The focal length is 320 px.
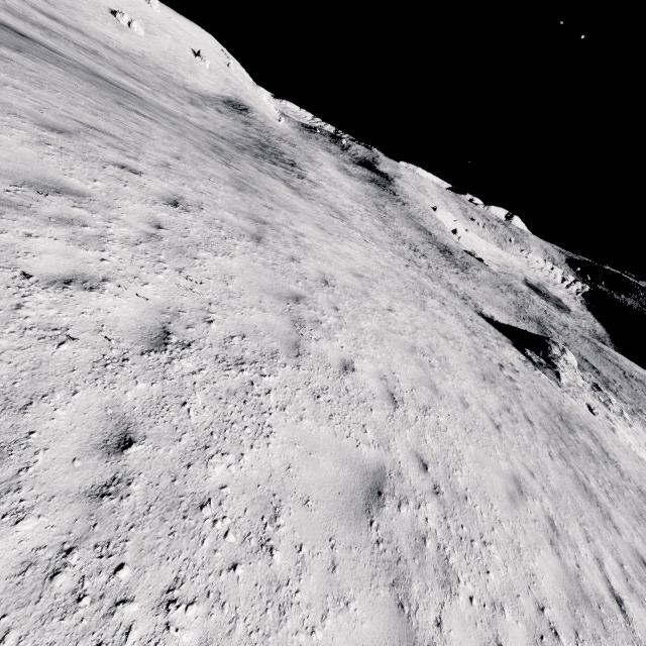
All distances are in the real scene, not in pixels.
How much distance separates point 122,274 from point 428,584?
5053 mm

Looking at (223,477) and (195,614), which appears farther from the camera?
(223,477)

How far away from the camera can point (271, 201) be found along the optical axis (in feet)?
43.3

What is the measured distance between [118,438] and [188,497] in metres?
0.74

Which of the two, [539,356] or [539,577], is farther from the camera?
[539,356]

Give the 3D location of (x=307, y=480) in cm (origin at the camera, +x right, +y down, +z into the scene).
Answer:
(-17, 169, 346)

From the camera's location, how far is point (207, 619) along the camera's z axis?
213cm

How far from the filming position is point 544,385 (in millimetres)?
19297

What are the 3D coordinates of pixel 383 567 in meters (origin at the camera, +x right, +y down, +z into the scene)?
(0.60, 2.43, 3.21)

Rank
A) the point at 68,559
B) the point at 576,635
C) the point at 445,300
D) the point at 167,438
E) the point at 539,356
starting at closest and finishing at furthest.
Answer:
the point at 68,559 < the point at 167,438 < the point at 576,635 < the point at 445,300 < the point at 539,356

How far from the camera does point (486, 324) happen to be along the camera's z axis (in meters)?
27.9

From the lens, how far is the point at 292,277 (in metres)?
7.81

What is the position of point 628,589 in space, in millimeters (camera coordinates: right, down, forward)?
(5561, 4863, 5883)

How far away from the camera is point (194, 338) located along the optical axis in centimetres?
409

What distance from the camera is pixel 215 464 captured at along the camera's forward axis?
2.98 metres

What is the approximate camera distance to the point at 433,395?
7.52 m

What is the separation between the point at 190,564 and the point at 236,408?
5.07ft

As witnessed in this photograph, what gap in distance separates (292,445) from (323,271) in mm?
6831

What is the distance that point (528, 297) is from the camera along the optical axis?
226ft

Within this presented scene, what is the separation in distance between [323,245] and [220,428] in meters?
10.1

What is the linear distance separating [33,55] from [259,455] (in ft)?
47.5

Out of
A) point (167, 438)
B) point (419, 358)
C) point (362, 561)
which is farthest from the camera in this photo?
point (419, 358)

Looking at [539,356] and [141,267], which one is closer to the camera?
[141,267]
